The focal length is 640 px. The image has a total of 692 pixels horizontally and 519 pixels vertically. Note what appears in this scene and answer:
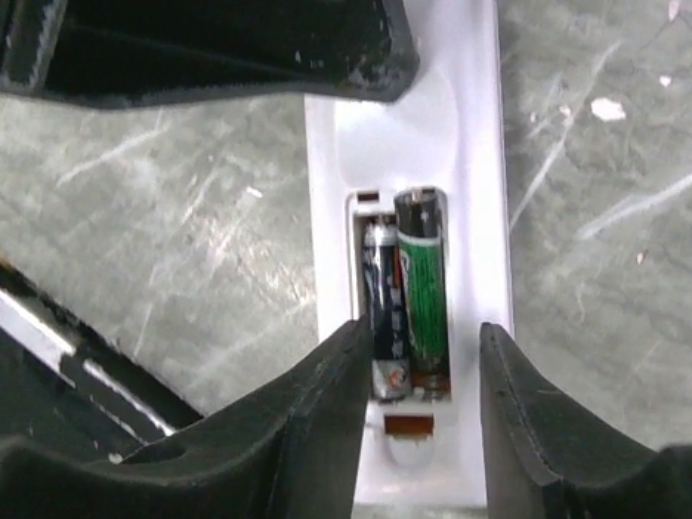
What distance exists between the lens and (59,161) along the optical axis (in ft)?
0.678

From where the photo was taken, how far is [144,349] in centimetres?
20.1

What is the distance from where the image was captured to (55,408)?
211 millimetres

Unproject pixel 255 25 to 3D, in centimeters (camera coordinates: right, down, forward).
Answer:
(-1.6, -4.2, 11.7)

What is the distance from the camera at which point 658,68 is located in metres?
0.148

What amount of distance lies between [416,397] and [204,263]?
7.6cm

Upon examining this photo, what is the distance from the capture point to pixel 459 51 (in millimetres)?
147

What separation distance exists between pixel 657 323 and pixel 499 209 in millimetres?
49

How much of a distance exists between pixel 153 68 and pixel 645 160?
0.369 ft

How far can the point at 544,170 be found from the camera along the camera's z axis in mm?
158

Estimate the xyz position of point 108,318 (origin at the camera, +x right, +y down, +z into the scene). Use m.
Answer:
(-0.070, 0.018, 0.204)

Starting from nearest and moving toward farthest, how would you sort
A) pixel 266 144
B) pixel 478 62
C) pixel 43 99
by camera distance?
pixel 43 99, pixel 478 62, pixel 266 144

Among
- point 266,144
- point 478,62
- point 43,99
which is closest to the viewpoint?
point 43,99

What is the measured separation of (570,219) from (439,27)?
57 mm

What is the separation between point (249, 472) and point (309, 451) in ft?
0.082

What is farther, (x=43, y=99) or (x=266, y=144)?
(x=266, y=144)

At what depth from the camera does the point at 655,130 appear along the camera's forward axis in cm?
14.9

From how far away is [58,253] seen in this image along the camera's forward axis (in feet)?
0.685

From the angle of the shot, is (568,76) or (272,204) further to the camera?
(272,204)

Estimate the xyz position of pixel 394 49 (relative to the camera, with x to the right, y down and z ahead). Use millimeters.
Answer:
(10, -44, 133)

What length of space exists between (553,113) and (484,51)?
2.5cm

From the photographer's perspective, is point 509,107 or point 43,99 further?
point 509,107

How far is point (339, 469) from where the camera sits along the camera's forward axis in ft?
0.376
